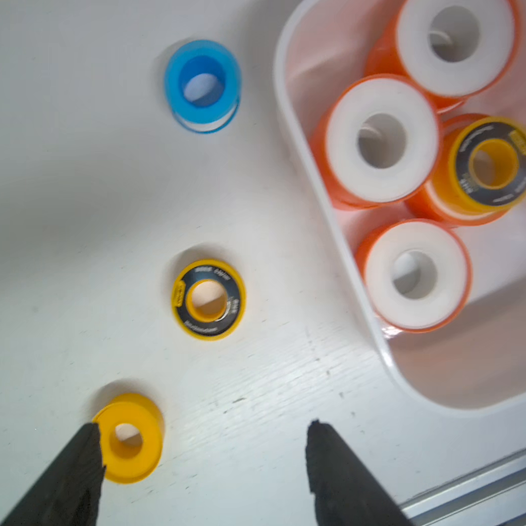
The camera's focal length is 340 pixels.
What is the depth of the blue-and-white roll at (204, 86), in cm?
23.7
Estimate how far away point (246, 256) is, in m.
0.258
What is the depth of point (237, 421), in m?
0.261
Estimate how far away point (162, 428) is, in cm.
25.3
